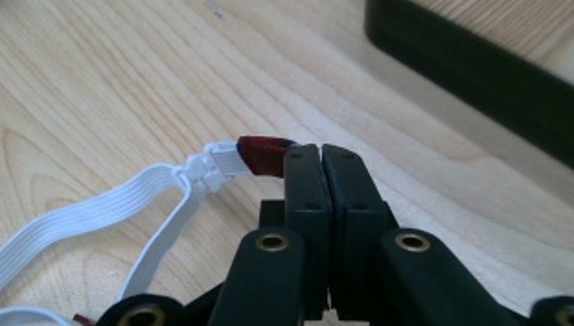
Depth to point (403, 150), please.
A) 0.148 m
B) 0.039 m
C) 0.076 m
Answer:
A) 0.148 m
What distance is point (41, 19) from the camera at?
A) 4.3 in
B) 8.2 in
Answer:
B) 8.2 in
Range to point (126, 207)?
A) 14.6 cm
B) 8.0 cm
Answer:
A) 14.6 cm
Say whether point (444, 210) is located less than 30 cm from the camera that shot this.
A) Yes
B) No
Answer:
A) Yes
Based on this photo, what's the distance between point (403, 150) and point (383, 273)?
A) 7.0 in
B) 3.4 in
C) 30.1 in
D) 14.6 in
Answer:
B) 3.4 in
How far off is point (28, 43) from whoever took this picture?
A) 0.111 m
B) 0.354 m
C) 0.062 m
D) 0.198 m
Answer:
D) 0.198 m
